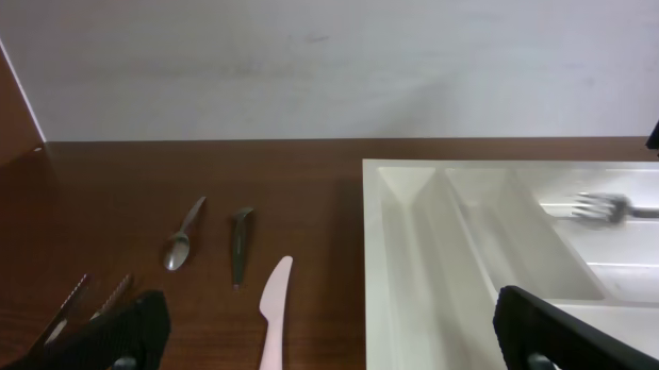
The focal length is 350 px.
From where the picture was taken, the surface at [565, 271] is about 288 millimeters away.
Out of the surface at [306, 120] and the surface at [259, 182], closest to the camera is the surface at [259, 182].
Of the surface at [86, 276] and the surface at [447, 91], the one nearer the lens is the surface at [86, 276].
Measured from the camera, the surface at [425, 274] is 336 millimeters away.
